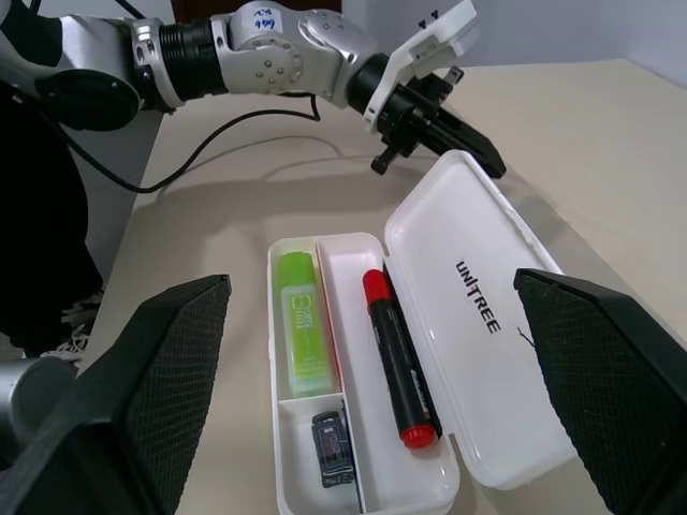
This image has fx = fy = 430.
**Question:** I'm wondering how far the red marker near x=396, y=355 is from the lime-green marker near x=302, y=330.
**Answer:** 2.3 inches.

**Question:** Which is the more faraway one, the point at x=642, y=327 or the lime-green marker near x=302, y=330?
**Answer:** The lime-green marker near x=302, y=330.

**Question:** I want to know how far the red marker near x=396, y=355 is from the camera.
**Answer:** 9.5 inches.

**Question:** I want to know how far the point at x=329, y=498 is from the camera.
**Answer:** 7.9 inches.

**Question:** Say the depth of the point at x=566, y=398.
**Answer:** 3.2 inches.

